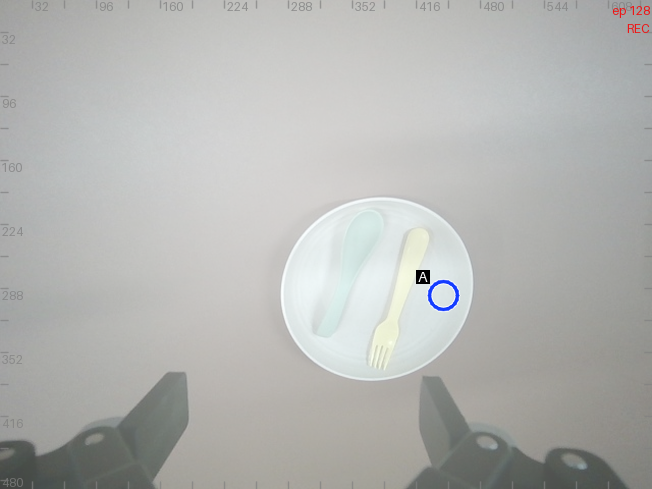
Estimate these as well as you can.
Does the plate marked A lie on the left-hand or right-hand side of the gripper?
right

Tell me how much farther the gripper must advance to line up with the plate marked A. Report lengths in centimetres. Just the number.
26.6

